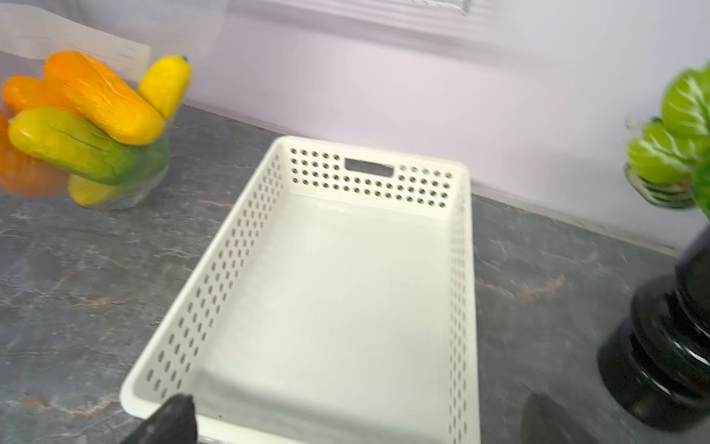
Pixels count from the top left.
Query: How far is the point at (572, 320) from the point at (193, 234) in meters? Digits only.
Result: 0.465
Query: How far is the point at (445, 165) from the point at (208, 427) in meters? Digits only.
Result: 0.346
Query: How far is the point at (695, 360) from the point at (512, 279) in meters? Digits only.
Result: 0.185
Query: Depth of the point at (572, 320) from the viewer in meters? Digits only.
Result: 0.429
Query: Check whether the distance from the camera to the point at (208, 427) exceeds 0.1 metres. Answer yes or no.
Result: Yes.
Query: So is the point at (164, 387) further from the camera than 0.7 metres, would you say? Answer yes or no.
Result: No.
Query: what is distance of the point at (695, 360) to the camera
Answer in meters. Digits only.
Result: 0.296
Query: the depth at the point at (445, 165) in meters? Digits only.
Result: 0.459
